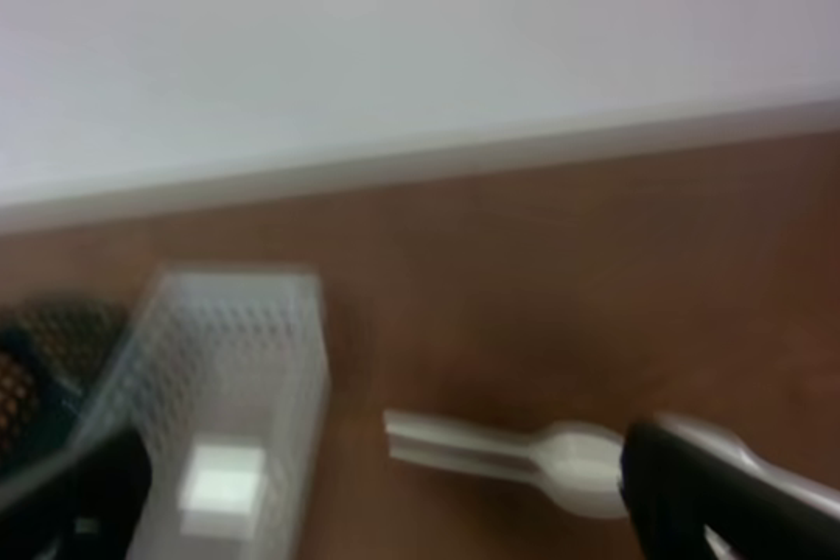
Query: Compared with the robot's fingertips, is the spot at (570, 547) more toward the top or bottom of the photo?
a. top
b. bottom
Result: b. bottom
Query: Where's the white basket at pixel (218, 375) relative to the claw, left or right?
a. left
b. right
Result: a. left
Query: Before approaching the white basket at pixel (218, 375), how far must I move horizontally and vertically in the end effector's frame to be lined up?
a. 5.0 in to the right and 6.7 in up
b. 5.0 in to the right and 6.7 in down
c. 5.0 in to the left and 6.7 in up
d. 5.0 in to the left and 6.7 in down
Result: d. 5.0 in to the left and 6.7 in down
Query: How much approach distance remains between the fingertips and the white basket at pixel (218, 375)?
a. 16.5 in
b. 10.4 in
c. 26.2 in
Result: b. 10.4 in
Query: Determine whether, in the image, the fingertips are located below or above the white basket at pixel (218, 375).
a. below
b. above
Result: a. below
